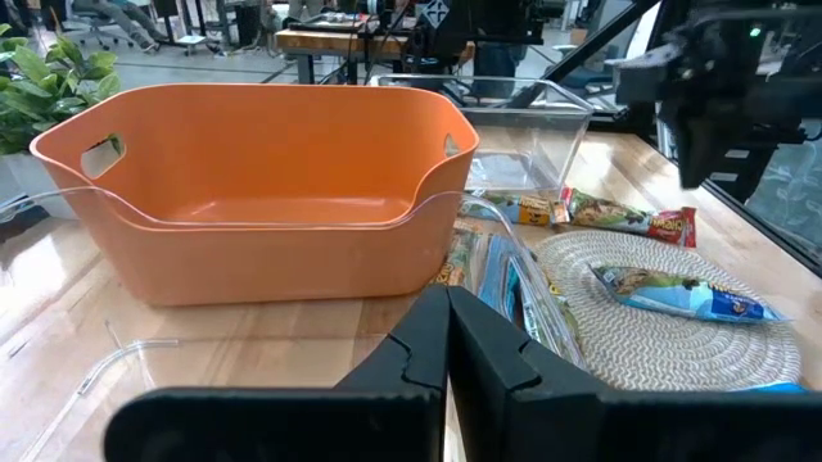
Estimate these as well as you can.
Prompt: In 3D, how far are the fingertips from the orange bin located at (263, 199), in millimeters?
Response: 376 mm

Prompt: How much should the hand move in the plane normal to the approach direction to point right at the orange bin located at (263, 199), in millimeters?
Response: 171 mm to the left, 59 mm down

